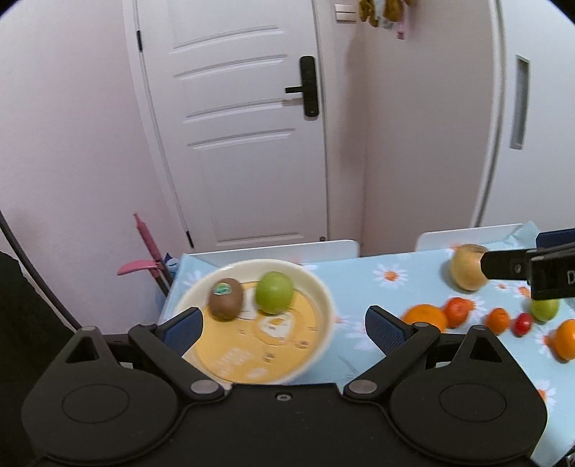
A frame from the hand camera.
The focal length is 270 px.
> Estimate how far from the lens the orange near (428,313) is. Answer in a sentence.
The orange near (428,313) has a depth from the camera of 27.0 centimeters.
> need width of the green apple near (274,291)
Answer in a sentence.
The estimated width of the green apple near (274,291) is 4.7 centimeters.
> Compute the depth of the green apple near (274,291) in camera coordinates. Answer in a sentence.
From the viewpoint of this photo, the green apple near (274,291) is 32.2 centimeters away.
